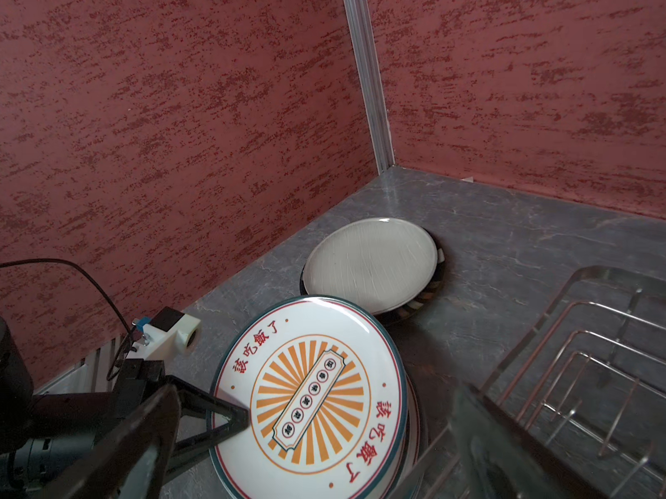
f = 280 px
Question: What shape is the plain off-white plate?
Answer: Round

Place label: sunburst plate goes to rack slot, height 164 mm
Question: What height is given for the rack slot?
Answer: 164 mm

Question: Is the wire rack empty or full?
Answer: Empty

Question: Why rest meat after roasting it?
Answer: Resting lets the juices settle back into the meat so it stays moist when cut.

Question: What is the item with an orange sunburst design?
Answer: It is a plate with red Chinese writing on it.

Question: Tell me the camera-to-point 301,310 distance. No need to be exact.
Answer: Roughly 31 centimetres

